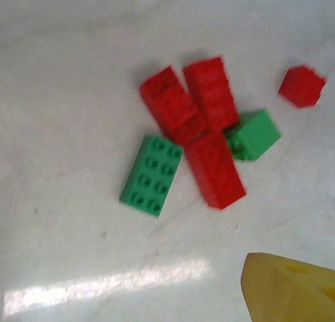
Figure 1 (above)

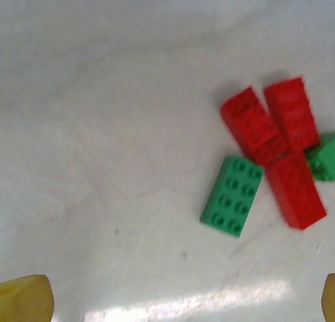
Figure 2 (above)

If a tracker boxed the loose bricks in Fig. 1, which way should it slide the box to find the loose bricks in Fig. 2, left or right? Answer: right
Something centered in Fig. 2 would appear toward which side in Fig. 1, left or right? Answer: left
